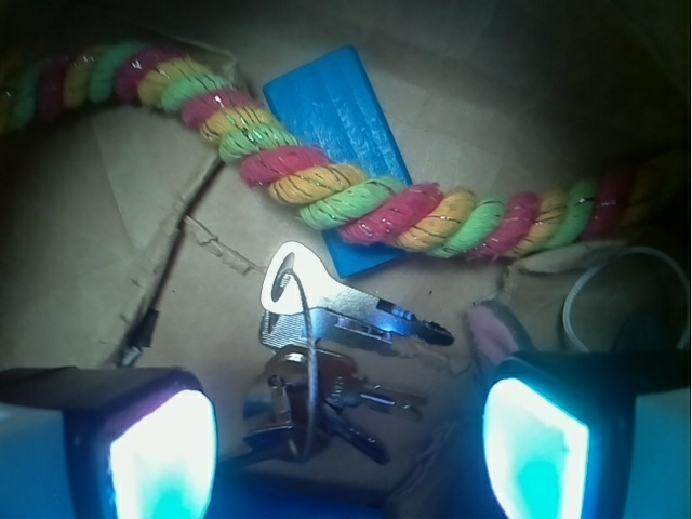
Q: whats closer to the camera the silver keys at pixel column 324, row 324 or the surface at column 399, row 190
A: the surface at column 399, row 190
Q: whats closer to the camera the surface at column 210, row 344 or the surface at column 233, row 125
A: the surface at column 233, row 125
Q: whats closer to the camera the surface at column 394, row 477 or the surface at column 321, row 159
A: the surface at column 321, row 159
